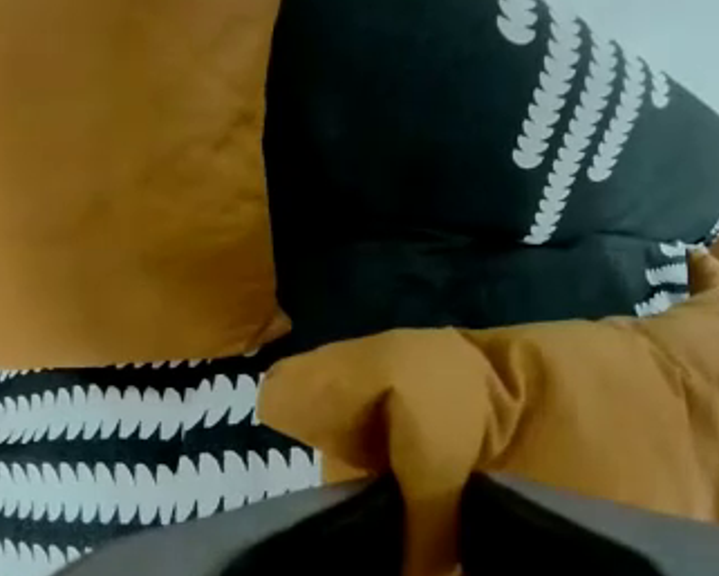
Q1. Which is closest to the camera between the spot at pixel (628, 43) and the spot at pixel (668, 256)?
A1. Pretty sure it's the spot at pixel (628, 43).

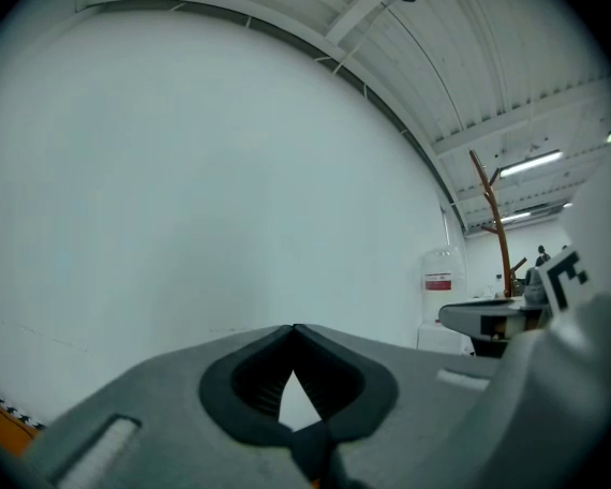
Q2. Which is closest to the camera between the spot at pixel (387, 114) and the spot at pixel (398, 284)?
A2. Pretty sure it's the spot at pixel (398, 284).

